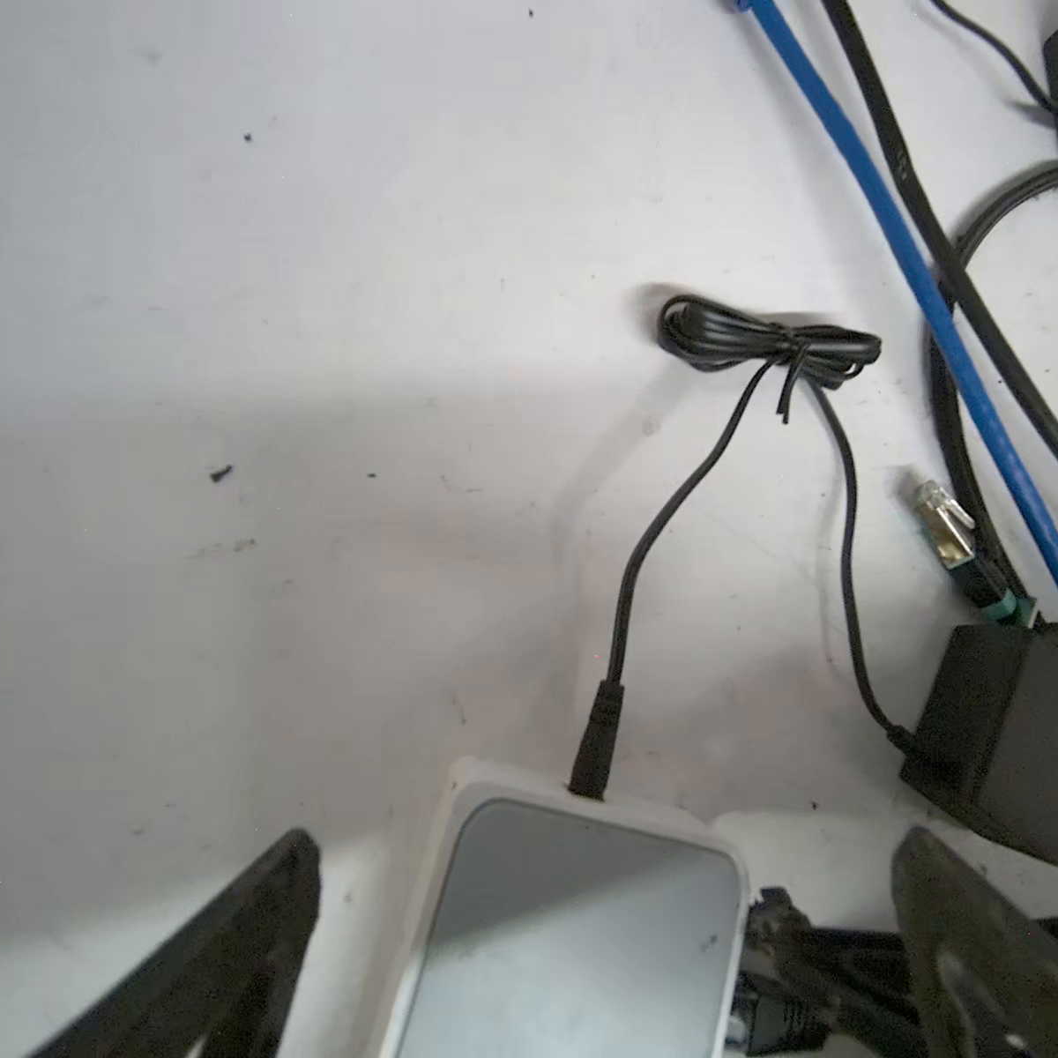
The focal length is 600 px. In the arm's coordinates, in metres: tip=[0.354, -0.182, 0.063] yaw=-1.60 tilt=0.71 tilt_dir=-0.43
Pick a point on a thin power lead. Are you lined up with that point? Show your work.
Thin power lead: pixel (621, 596)
Where the gripper would land if lowered straight down: (548, 803)
Error right in the picture: about 0.023 m
Error up in the picture: about 0.042 m
Picture right, in the arm's axes = (cos(yaw), sin(yaw)) = (cos(-1.60), sin(-1.60)) = (-0.029, -1.000)
Picture up, in the arm's axes = (-sin(yaw), cos(yaw)) = (1.000, -0.029)
Move = error right * picture right + error up * picture up = 0.023 * (-0.029, -1.000) + 0.042 * (1.000, -0.029) = (0.041, -0.024) m
Goal = tip + move = (0.354, -0.182) + (0.041, -0.024) = (0.395, -0.206) m
Length of the move = sqrt(0.041^2 + (-0.024)^2) = 0.048 m
Lined up (within 0.02 m)? 0.048 >= 0.02, so no
